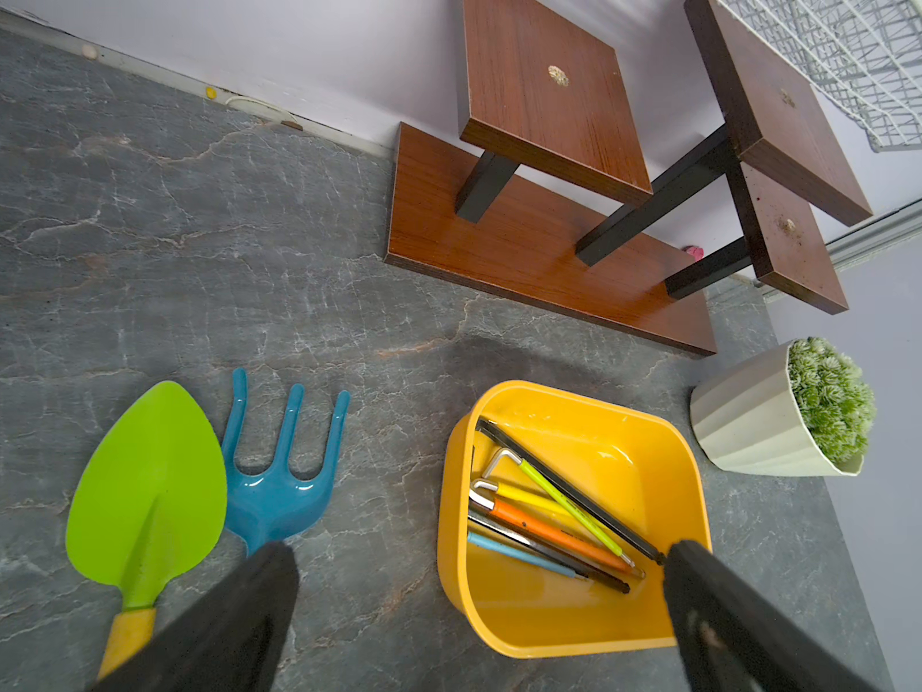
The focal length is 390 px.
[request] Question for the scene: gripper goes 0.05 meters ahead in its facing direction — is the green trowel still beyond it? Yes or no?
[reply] yes
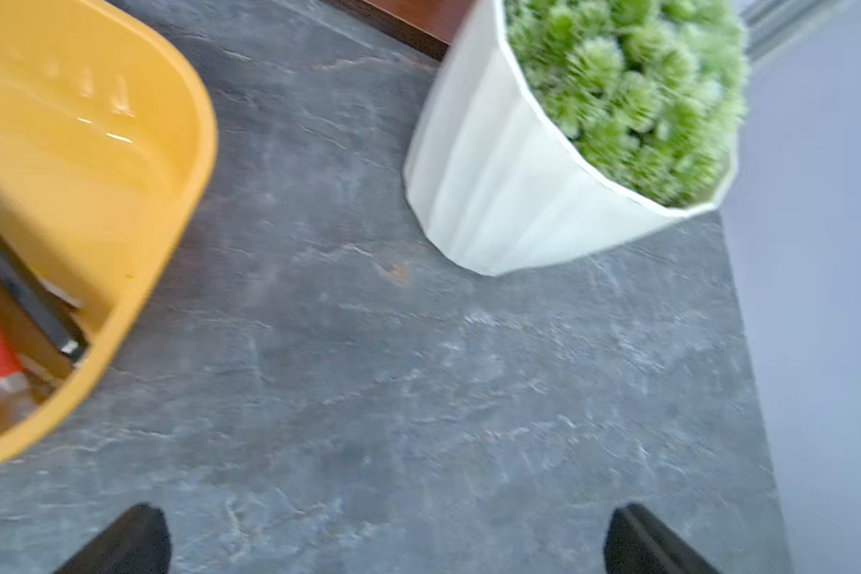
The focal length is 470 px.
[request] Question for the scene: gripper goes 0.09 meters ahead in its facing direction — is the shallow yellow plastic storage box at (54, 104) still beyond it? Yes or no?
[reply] yes
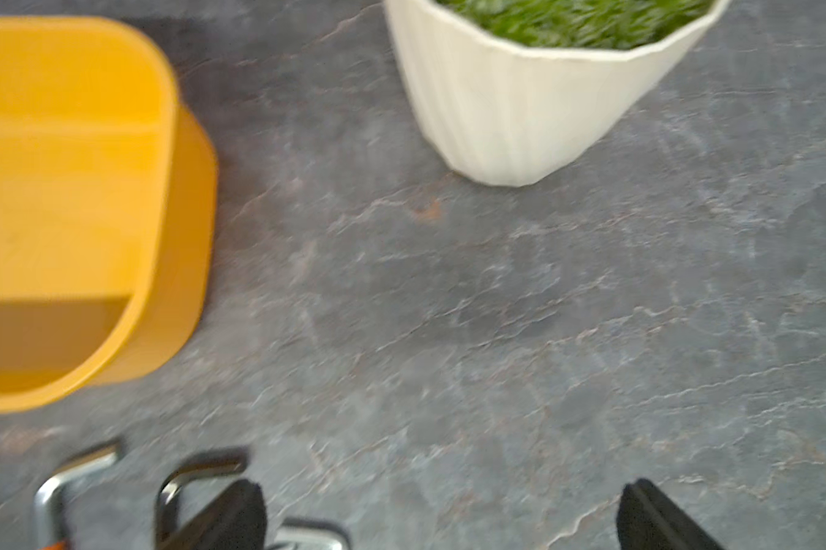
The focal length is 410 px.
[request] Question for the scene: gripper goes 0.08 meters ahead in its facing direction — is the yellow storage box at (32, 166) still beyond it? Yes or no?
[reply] yes
